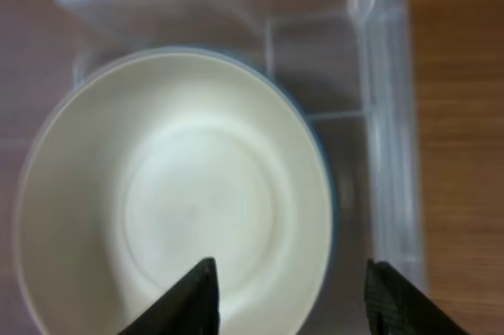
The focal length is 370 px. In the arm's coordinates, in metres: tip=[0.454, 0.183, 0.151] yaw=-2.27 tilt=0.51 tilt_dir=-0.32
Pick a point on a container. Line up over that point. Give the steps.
Container: at (59, 6)
Going straight down, the gripper lands at: (350, 201)
Error right in the image ≈ -0.254 m
Error up in the image ≈ 0.162 m
Image right, in the arm's axes = (cos(yaw), sin(yaw)) = (cos(-2.27), sin(-2.27)) = (-0.644, -0.765)
Image up, in the arm's axes = (-sin(yaw), cos(yaw)) = (0.765, -0.644)
Move = error right × image right + error up × image up = -0.254 × (-0.644, -0.765) + 0.162 × (0.765, -0.644) = (0.288, 0.090) m
Goal = tip + move = (0.454, 0.183) + (0.288, 0.090) = (0.742, 0.273) m
Length of the move = √(0.288² + 0.090²) = 0.302 m
Lined up before the move (within 0.02 m)? 0.302 ≥ 0.02, so no
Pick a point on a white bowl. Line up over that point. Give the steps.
White bowl: at (176, 177)
Going straight down, the gripper lands at: (350, 201)
Error right in the image ≈ -0.122 m
Error up in the image ≈ 0.016 m
Image right, in the arm's axes = (cos(yaw), sin(yaw)) = (cos(-2.27), sin(-2.27)) = (-0.644, -0.765)
Image up, in the arm's axes = (-sin(yaw), cos(yaw)) = (0.765, -0.644)
Move = error right × image right + error up × image up = -0.122 × (-0.644, -0.765) + 0.016 × (0.765, -0.644) = (0.091, 0.083) m
Goal = tip + move = (0.454, 0.183) + (0.091, 0.083) = (0.545, 0.266) m
Length of the move = √(0.091² + 0.083²) = 0.123 m
Lined up before the move (within 0.02 m)? 0.123 ≥ 0.02, so no
